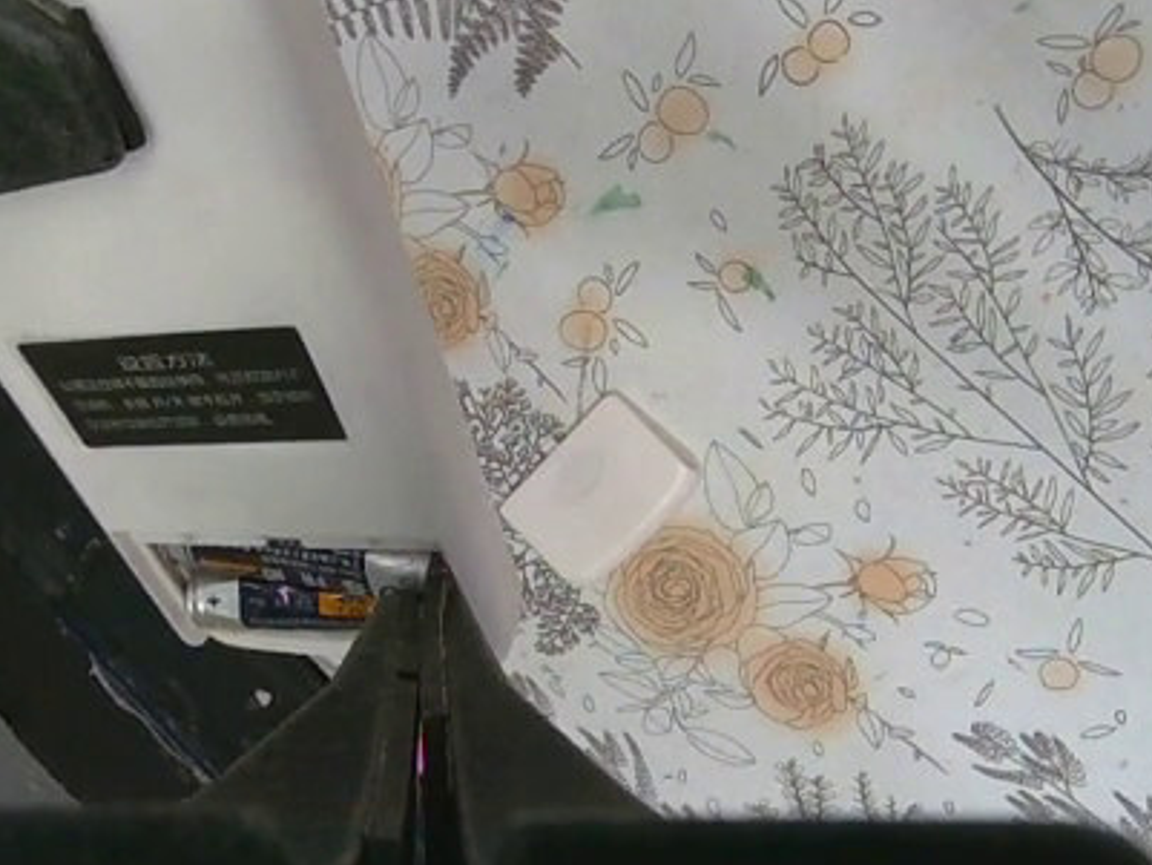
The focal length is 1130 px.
Side to side, the width of the small white cover is about 34 mm.
The scene depth at the battery is 158 mm.
The maximum extent of the small white cover is roughly 49 mm.
Judging by eye, the small white cover is 310 mm from the camera.
